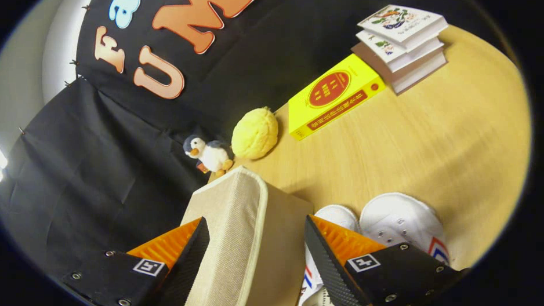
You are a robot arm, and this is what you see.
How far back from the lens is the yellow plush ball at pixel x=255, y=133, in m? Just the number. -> 0.519
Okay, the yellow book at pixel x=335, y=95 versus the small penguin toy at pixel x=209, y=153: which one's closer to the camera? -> yellow book
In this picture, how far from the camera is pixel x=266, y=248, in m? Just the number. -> 0.209
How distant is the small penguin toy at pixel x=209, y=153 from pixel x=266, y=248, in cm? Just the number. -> 58.1
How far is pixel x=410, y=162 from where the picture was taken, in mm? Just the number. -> 229
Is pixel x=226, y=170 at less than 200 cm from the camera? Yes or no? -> Yes.
